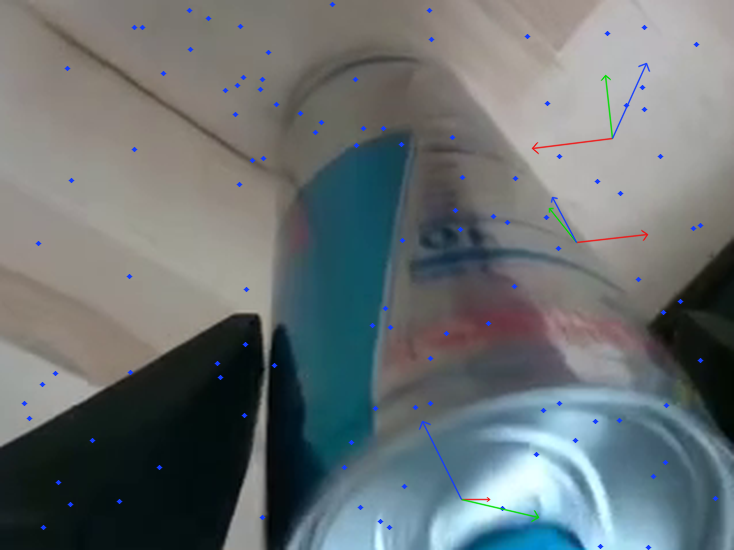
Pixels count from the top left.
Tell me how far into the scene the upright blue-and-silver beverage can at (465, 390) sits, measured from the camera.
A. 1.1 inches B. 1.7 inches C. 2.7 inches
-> C
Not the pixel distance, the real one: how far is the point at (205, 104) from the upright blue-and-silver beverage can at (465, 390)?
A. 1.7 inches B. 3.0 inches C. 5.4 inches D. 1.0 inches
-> C
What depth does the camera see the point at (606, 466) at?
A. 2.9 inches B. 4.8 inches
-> A
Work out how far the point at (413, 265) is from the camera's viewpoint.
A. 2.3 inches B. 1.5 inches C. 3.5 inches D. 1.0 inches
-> C
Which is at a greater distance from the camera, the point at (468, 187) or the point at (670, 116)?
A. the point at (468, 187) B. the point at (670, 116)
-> B
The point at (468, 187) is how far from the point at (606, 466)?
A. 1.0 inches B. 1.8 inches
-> B
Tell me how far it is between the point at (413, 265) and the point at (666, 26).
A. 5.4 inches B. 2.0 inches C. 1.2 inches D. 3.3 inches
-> A
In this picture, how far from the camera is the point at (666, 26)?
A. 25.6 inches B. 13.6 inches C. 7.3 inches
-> C
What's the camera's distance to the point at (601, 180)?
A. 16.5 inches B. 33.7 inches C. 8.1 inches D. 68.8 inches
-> C
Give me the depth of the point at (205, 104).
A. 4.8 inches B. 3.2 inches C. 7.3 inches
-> C
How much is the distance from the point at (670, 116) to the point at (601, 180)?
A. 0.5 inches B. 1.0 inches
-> B
